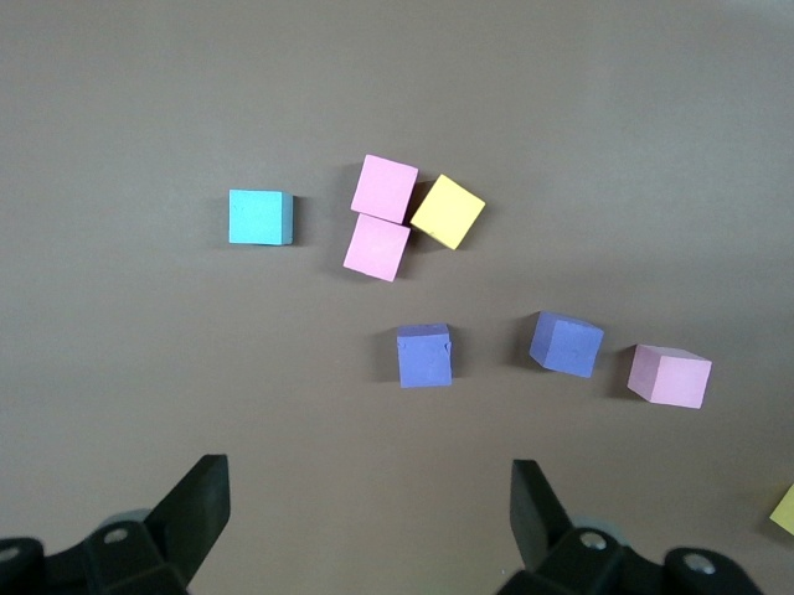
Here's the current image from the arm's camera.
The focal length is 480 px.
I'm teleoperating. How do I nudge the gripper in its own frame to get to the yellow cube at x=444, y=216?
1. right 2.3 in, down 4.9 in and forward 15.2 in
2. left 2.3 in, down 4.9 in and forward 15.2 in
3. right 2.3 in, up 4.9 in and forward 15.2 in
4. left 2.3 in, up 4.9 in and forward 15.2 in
3
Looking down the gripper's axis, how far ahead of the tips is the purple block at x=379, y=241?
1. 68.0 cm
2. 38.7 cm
2
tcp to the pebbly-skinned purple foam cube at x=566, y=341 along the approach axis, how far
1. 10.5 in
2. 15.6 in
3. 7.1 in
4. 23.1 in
2
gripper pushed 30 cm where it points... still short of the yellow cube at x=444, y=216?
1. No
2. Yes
2
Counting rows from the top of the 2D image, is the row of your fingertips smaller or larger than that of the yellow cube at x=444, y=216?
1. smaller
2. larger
2
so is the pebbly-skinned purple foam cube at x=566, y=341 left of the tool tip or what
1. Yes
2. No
2
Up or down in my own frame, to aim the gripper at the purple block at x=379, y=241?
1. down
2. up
2
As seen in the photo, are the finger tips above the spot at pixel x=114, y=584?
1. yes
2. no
1
